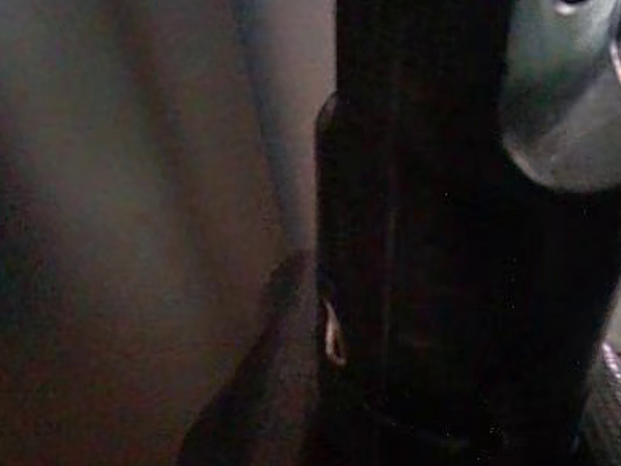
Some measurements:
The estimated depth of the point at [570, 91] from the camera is 2.2 in.
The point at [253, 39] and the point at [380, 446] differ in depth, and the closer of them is the point at [380, 446].
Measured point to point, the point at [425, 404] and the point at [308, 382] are 0.6 in apart.
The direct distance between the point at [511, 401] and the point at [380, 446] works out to 0.5 in.
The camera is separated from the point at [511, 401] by 2.2 in.
